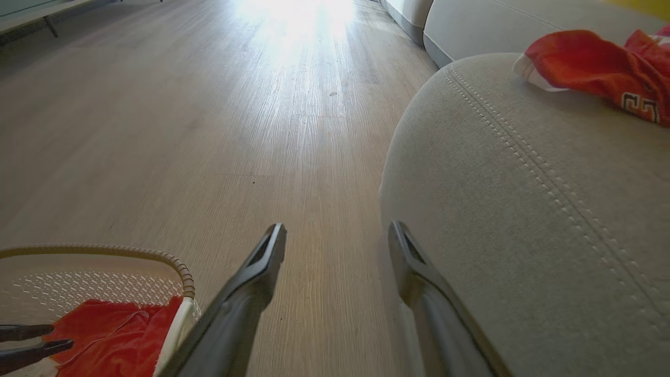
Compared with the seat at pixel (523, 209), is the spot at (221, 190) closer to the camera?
No.
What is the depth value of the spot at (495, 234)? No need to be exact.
7 inches.
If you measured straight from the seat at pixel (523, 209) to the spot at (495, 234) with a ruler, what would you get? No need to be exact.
1 inch.
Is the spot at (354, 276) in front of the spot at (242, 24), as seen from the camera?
Yes.
